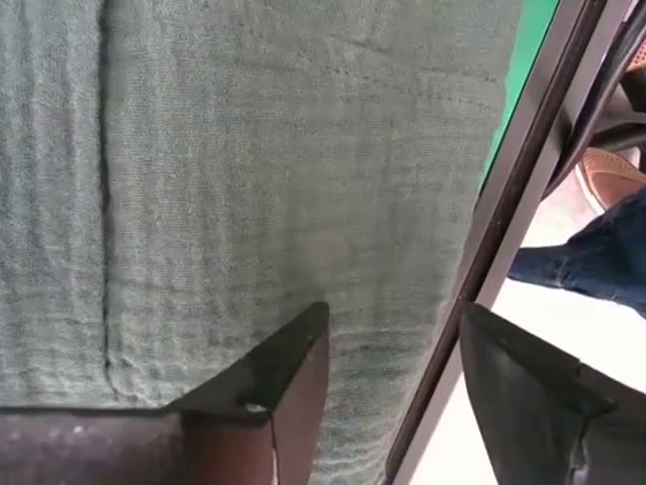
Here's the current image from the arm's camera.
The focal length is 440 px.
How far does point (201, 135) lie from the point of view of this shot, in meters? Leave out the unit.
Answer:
0.106
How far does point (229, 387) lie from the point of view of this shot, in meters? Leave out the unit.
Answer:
0.064
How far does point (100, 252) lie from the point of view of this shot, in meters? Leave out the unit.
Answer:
0.112
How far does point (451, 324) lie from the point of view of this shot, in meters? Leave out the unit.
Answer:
0.158
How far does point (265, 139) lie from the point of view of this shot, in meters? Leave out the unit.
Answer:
0.110
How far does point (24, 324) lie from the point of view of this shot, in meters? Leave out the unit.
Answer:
0.115
